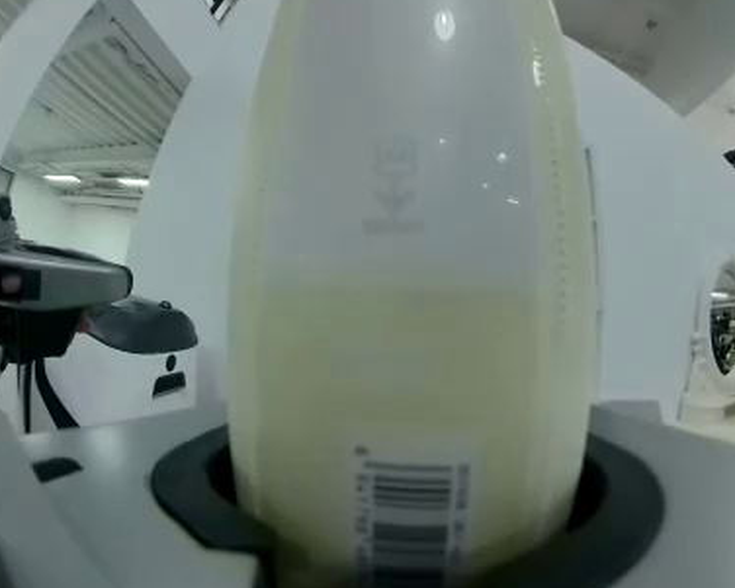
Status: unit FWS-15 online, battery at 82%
Query: Tell which is farther away: the bottle seen at <413, 204> or the surface at <198, 84>. Reply in plain English.
Result: The surface at <198, 84> lies farther out.
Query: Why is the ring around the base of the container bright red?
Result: It isn't red; it's dark grey or black.
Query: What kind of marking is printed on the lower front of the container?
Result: It has a barcode made of dark stripes on a pale background.
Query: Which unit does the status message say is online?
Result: FWS-15
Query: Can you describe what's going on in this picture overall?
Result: A translucent bottle with pale yellowish contents stands close to the camera, between the dark curved jaws of what looks like a gripper. Behind it are white panels, some dark equipment on the left, and a bright indoor space with ceiling lights.
